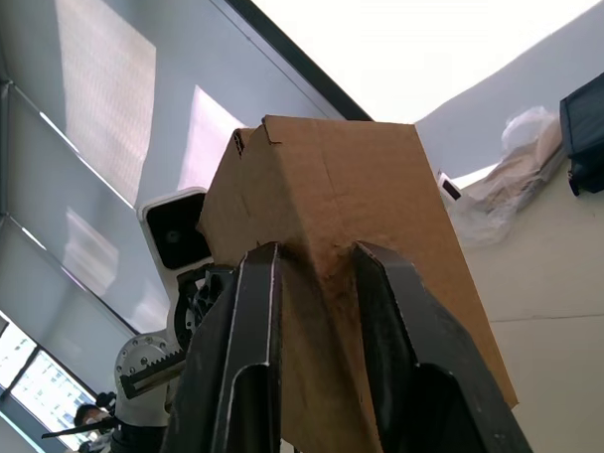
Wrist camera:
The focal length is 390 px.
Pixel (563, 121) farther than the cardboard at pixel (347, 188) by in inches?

Around 15.3 inches, I think.

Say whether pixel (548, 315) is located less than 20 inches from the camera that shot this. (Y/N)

Y

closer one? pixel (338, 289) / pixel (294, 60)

That's pixel (338, 289).

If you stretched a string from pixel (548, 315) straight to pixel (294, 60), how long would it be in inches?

Straight line: 35.3 inches.

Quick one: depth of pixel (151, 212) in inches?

Maybe 8.8 inches.

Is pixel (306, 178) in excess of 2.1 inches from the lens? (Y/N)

Y

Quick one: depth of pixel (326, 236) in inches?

Around 4.0 inches.

